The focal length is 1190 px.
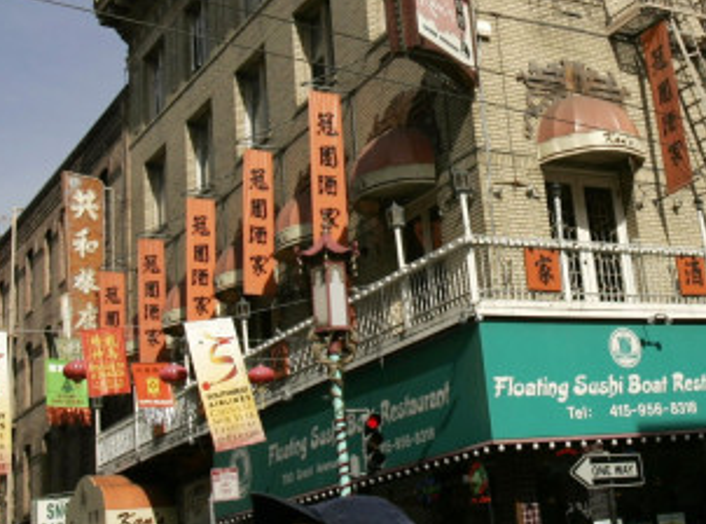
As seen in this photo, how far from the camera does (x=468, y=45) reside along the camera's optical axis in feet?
61.0

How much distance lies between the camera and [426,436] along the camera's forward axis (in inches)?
695

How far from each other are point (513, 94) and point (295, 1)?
7.28 metres

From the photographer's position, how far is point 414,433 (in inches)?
708

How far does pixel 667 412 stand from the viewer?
17.6m

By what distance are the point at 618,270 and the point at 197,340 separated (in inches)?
283

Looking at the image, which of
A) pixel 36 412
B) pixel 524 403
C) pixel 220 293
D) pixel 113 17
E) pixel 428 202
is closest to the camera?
pixel 524 403

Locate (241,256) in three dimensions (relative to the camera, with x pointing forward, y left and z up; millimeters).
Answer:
(25147, 2282, 150)

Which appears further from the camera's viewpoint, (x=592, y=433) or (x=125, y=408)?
(x=125, y=408)

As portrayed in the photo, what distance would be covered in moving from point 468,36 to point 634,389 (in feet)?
19.8

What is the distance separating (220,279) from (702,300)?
10479mm

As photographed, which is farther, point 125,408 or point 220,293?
point 125,408

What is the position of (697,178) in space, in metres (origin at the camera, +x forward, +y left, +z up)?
(20.77, -6.13, 1.46)

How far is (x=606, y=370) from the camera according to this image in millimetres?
17392

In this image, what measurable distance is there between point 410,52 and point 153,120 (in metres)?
16.2

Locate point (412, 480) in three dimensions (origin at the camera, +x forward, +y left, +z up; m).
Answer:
(20.16, -1.01, -3.58)

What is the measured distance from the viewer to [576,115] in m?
18.8

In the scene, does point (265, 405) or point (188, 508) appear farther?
point (188, 508)

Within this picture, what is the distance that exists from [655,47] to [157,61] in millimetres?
16829

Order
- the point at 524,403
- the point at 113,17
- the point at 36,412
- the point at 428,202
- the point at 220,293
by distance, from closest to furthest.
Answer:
the point at 524,403 → the point at 428,202 → the point at 220,293 → the point at 113,17 → the point at 36,412

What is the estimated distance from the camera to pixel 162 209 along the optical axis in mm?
32391

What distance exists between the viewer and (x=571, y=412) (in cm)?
1685

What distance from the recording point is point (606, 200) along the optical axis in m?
20.0
